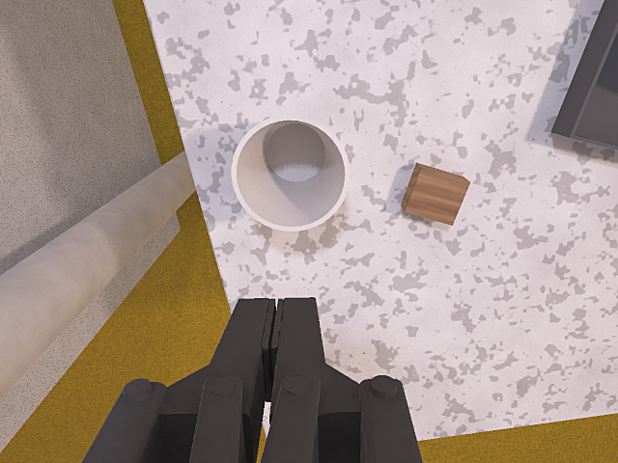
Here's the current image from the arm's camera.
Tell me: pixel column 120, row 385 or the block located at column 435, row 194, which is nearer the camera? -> The block located at column 435, row 194
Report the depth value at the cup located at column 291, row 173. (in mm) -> 350 millimeters
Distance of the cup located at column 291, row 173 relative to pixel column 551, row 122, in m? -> 0.190 meters
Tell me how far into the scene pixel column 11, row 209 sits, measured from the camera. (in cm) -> 64.5 centimeters
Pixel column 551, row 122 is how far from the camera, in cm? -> 33.9 centimeters
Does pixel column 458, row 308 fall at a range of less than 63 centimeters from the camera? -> Yes
